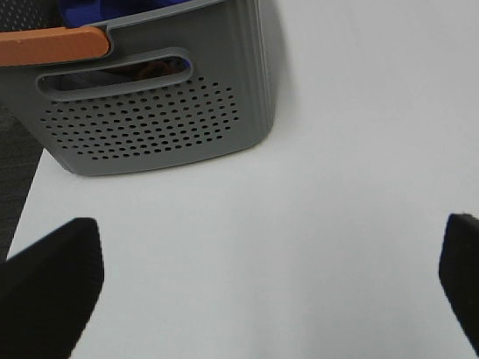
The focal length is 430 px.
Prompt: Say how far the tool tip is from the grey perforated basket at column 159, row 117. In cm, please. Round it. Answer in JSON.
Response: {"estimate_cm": 29}

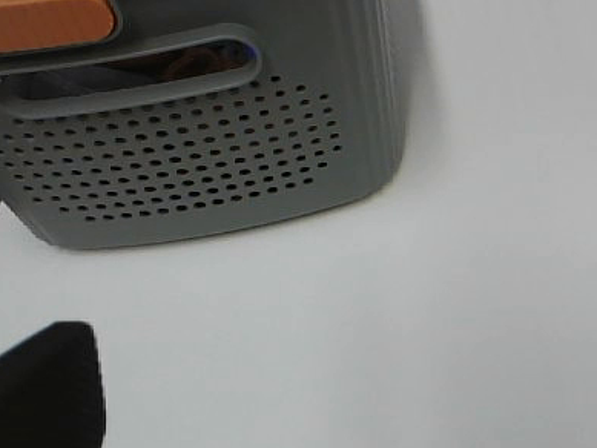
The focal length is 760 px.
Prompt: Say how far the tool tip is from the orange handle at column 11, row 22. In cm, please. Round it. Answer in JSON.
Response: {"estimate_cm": 26}

